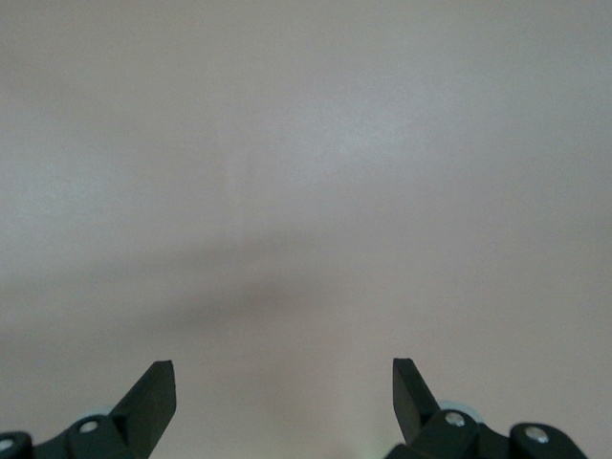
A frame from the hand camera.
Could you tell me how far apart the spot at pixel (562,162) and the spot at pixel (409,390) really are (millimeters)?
634

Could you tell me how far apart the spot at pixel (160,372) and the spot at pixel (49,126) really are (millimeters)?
631

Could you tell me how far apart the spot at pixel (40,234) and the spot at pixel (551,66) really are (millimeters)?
884

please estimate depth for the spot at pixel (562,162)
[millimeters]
600

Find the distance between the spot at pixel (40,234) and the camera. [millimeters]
628

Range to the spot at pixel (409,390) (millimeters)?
123

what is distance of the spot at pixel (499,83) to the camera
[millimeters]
583

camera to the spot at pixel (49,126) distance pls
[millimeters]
601

